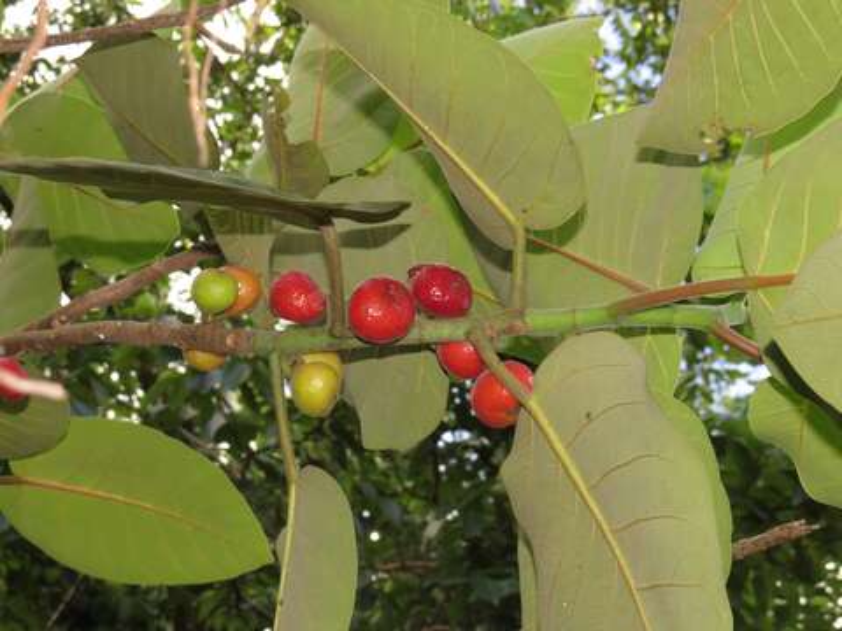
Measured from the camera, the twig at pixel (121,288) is 0.36 m away.
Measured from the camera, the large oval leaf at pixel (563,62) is 0.41 m away.
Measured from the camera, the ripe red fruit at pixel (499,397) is 0.34 m away.
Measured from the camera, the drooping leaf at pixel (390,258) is 0.38 m away.
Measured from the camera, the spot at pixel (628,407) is 0.31 m away.
